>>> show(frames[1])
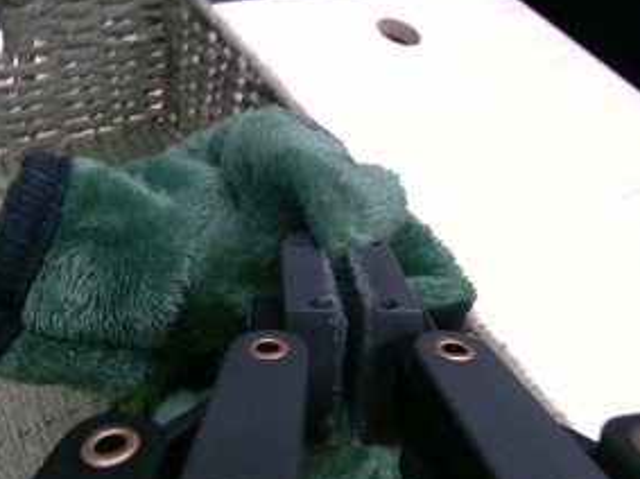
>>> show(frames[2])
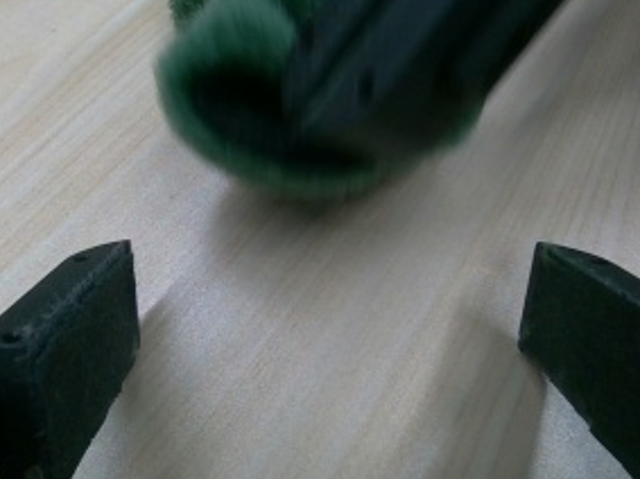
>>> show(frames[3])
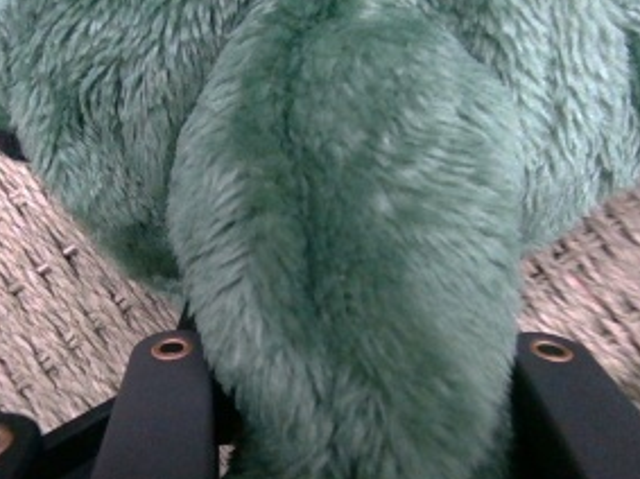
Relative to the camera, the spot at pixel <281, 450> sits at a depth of 6.6 cm.
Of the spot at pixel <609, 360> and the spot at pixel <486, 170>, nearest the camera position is the spot at pixel <486, 170>.
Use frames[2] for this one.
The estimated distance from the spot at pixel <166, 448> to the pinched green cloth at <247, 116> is 6.5 cm.
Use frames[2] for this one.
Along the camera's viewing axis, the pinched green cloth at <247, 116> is 8.5 cm out.
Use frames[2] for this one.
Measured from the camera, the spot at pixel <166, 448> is 9.2 cm away.
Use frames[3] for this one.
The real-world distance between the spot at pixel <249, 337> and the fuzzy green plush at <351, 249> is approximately 1.9 cm.
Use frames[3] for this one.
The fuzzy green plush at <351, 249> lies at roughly 6.8 cm from the camera.
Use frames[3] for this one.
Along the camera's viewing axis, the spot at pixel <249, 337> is 6.9 cm out.
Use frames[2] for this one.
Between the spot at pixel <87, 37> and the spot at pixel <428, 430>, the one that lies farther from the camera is the spot at pixel <87, 37>.
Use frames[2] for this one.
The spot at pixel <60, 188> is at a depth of 11.7 cm.
